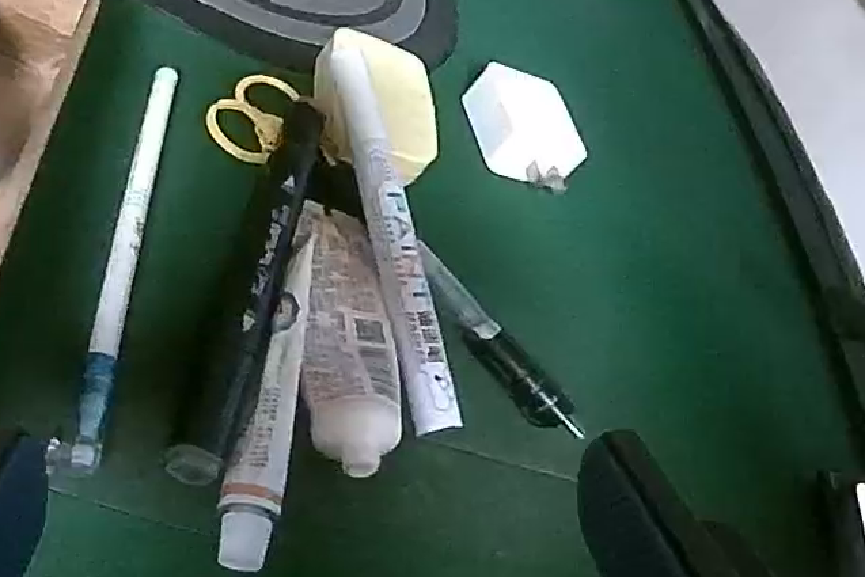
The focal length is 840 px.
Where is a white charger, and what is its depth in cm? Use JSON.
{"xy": [523, 133], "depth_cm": 35.2}
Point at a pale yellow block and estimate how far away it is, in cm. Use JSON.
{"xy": [394, 106], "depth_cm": 32.1}
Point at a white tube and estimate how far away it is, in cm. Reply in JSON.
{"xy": [353, 350], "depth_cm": 24.1}
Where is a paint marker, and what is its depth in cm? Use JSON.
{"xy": [394, 228], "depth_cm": 27.0}
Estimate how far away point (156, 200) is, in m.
0.259
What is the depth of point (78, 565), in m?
0.177
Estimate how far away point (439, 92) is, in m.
0.381
